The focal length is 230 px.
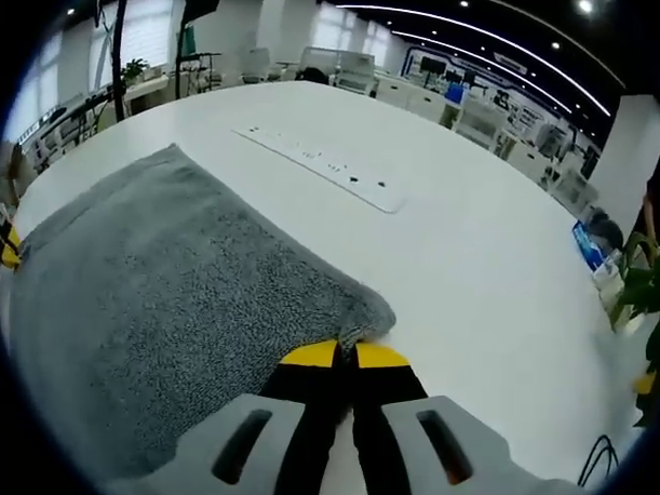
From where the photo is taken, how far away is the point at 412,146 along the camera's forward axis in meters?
0.385

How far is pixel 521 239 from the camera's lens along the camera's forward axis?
0.802 ft

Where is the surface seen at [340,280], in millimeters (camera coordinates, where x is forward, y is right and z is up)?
(145, 7, -21)

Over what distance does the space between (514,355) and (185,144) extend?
473 millimetres

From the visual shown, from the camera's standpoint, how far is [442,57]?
3.931m

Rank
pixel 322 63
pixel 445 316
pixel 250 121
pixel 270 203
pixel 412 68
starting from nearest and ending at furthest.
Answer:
pixel 445 316, pixel 270 203, pixel 250 121, pixel 322 63, pixel 412 68

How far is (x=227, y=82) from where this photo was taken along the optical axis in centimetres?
242.5

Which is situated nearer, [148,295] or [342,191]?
[148,295]

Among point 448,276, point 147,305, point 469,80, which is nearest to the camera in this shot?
point 147,305

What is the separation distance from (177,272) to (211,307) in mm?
38

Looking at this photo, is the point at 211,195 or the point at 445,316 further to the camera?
the point at 211,195

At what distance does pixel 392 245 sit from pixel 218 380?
16.5cm

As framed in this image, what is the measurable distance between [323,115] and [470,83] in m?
5.509

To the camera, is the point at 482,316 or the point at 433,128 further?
the point at 433,128

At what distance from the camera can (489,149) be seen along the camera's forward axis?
1672 mm

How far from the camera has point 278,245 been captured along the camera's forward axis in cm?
16.0

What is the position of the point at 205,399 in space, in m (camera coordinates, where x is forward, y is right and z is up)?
(0.085, -0.064, -0.078)

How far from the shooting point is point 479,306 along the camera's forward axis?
15.9 cm

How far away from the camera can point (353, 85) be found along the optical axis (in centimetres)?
216.1

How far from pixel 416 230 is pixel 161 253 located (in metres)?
0.222

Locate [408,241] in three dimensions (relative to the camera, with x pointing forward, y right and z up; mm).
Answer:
(199, 71, 5)

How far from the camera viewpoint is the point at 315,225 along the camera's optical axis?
194 mm

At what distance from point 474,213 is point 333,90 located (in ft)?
2.389
